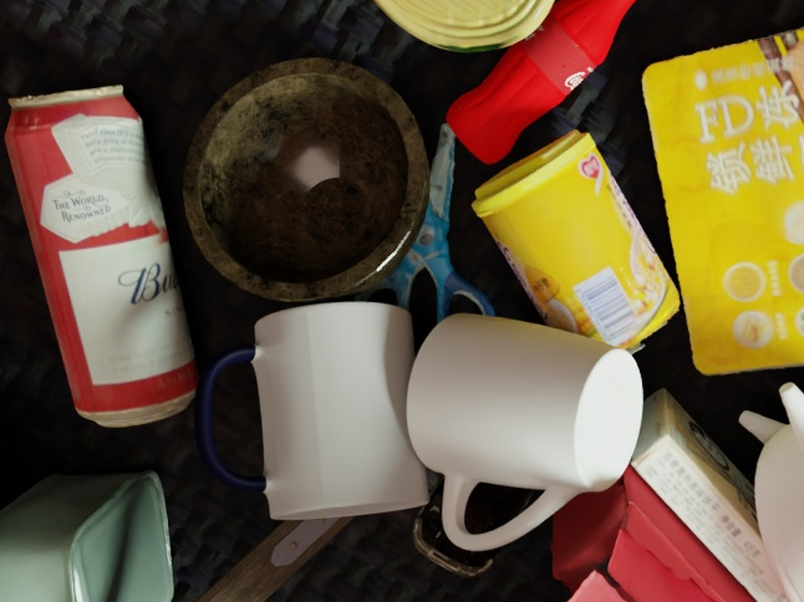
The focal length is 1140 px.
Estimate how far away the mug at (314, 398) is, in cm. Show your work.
Endpoints: (197, 413), (406, 413)
Physical size ≈ 10.4 cm
Size in the image = 406 − 197 = 209 px
Distance from the camera = focal length × physical size / size in the image = 1140 × 10.4 / 209 = 56.7 cm
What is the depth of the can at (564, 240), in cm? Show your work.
Endpoints: (520, 159), (635, 350)
Physical size ≈ 11.1 cm
Size in the image = √((635 − 520)² + (350 − 159)²) = 223 px
Distance from the camera = focal length × physical size / size in the image = 1140 × 11.1 / 223 = 56.7 cm
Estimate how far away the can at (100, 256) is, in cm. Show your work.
Endpoints: (61, 92), (139, 426)
Physical size ≈ 17.9 cm
Size in the image = √((139 − 61)² + (426 − 92)²) = 343 px
Distance from the camera = focal length × physical size / size in the image = 1140 × 17.9 / 343 = 59.5 cm
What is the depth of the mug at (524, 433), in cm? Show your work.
Endpoints: (492, 316), (492, 550)
Physical size ≈ 11.2 cm
Size in the image = 550 − 316 = 234 px
Distance from the camera = focal length × physical size / size in the image = 1140 × 11.2 / 234 = 54.6 cm
